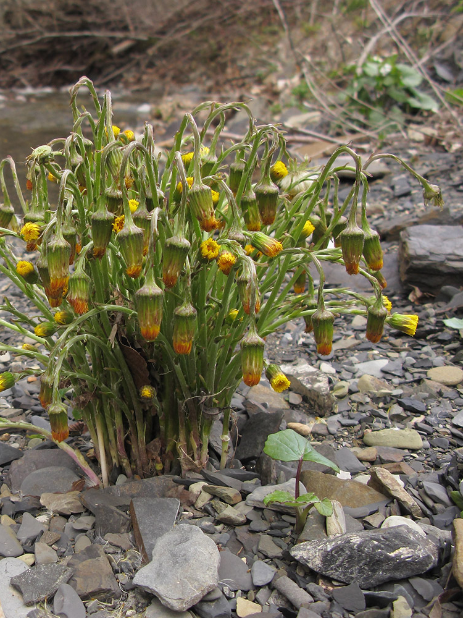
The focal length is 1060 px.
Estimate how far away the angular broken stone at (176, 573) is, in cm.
37.5
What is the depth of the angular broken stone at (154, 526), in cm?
40.1
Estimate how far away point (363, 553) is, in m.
0.37
